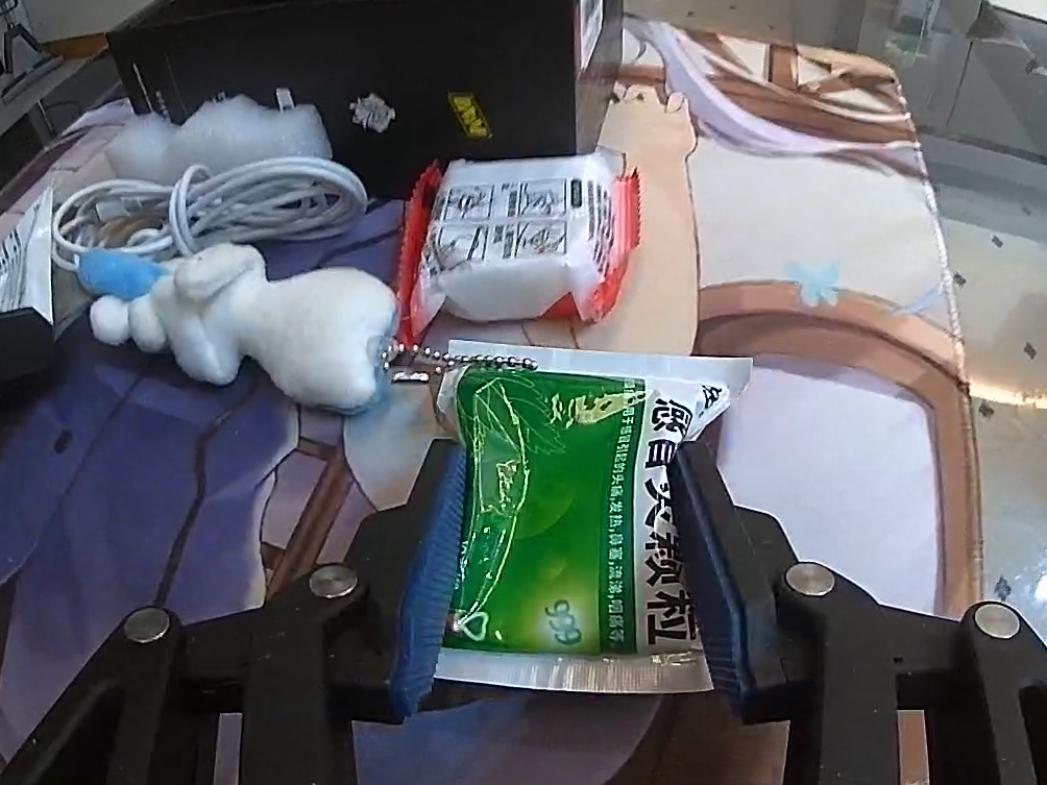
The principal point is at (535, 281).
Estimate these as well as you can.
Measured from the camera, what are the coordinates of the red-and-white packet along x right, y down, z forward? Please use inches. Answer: (-0.3, -0.7, 6.4)
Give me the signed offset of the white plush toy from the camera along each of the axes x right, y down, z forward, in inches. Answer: (-2.3, 0.2, 5.7)
